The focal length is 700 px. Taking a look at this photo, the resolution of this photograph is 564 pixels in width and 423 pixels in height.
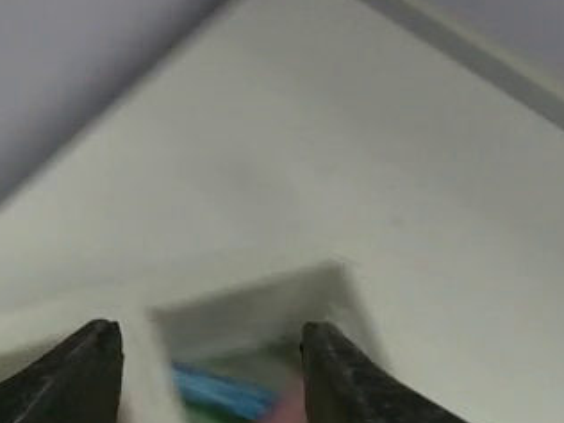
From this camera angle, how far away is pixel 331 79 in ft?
1.55

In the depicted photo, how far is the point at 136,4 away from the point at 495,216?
0.833 ft

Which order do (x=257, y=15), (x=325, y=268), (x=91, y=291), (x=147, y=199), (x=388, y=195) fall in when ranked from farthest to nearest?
1. (x=257, y=15)
2. (x=388, y=195)
3. (x=147, y=199)
4. (x=325, y=268)
5. (x=91, y=291)

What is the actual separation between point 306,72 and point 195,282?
0.848 feet

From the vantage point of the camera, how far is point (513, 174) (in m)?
0.46

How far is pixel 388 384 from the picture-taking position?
103 millimetres

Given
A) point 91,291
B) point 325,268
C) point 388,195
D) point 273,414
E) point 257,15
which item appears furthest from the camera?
point 257,15

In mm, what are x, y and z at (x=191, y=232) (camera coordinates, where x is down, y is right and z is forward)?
(13, -52, 400)

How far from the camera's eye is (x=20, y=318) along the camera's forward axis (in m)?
0.23

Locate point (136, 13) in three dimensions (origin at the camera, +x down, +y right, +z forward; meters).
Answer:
(-0.121, -0.090, 0.432)

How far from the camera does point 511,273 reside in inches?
16.49

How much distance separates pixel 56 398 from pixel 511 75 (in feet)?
1.55

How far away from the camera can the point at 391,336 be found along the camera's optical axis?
0.817 ft

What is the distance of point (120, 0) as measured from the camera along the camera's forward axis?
40.9 cm

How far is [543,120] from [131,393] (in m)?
0.36

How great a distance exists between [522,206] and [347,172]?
4.37 inches

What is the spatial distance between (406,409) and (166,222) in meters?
0.32

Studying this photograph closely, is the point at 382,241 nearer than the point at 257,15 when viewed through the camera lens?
Yes

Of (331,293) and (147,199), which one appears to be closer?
(331,293)

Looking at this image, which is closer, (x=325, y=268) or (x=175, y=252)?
(x=325, y=268)

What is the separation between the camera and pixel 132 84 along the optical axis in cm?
46.9

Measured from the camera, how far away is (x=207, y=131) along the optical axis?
438mm

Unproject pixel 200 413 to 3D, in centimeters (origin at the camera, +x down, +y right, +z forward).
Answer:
(8.8, -3.6, 29.9)
